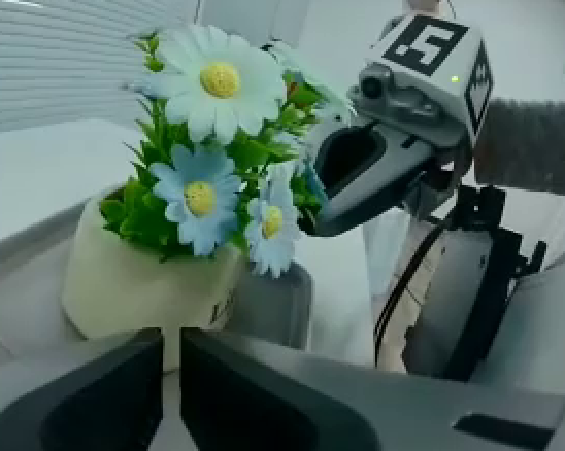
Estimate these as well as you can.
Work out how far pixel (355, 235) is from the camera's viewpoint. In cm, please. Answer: 50.0 cm
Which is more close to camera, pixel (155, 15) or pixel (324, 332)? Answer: pixel (324, 332)
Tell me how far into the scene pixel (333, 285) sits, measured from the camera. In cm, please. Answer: 36.2 cm
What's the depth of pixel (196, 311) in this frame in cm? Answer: 15.8 cm
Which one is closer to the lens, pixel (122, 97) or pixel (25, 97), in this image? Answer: pixel (25, 97)
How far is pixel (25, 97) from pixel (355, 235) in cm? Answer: 68.9 cm
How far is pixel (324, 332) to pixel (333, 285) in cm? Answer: 8.1 cm
